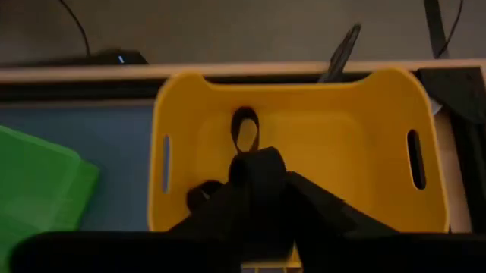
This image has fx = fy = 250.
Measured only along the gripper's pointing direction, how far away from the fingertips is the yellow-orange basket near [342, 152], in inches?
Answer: The gripper's remaining advance to be level with the yellow-orange basket near [342, 152] is 5.2 inches.
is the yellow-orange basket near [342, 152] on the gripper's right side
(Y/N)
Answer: Y
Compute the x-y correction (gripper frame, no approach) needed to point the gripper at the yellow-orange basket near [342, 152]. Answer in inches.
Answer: The sideways and vertical offset from the gripper's axis to the yellow-orange basket near [342, 152] is 3.5 inches to the right and 1.8 inches down.
